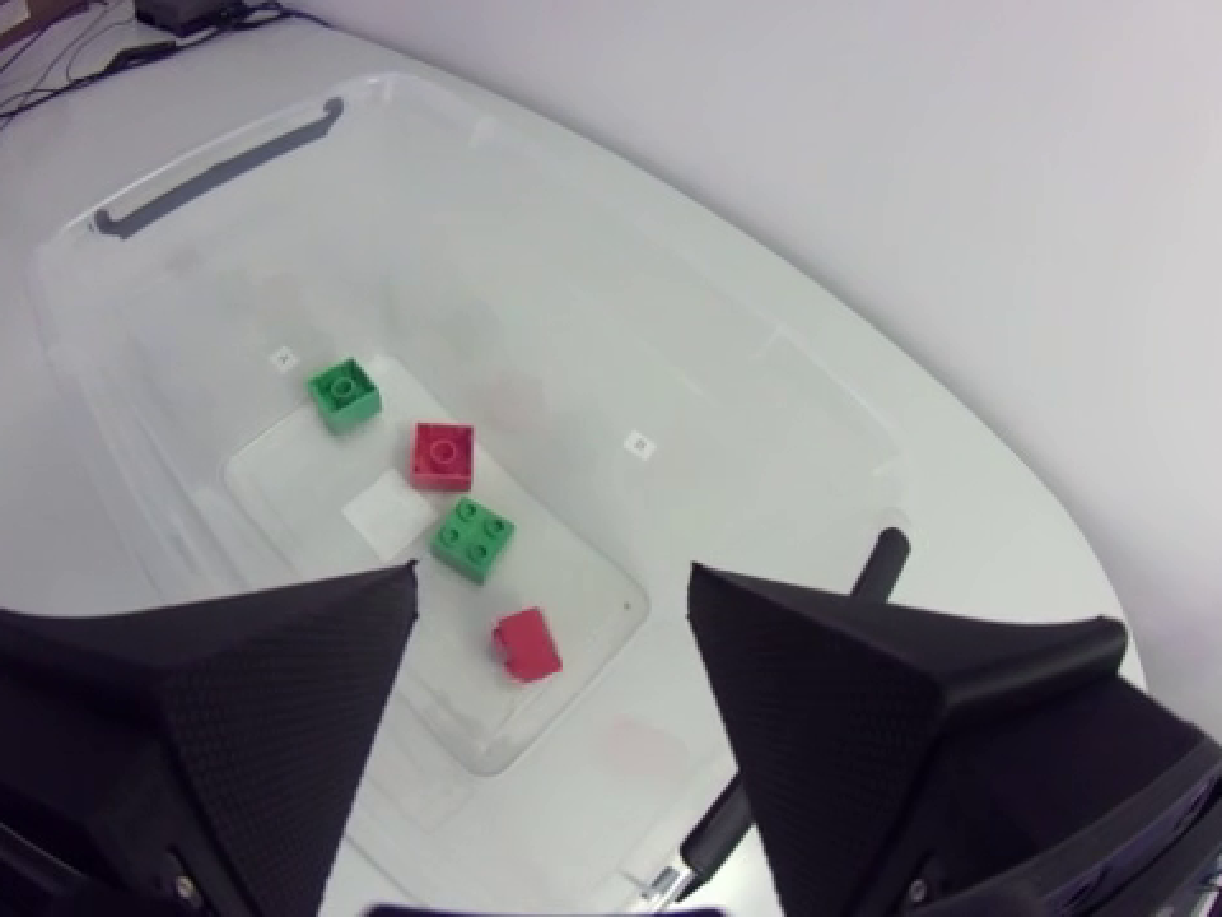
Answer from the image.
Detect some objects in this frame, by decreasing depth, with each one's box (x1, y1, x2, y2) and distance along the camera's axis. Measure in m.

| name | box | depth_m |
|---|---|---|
| clear plastic tray | [33, 74, 901, 912] | 0.332 |
| green toy brick | [308, 359, 382, 433] | 0.318 |
| red toy brick | [410, 423, 474, 492] | 0.309 |
| green toy brick | [433, 497, 514, 583] | 0.284 |
| red toy brick | [494, 609, 563, 683] | 0.262 |

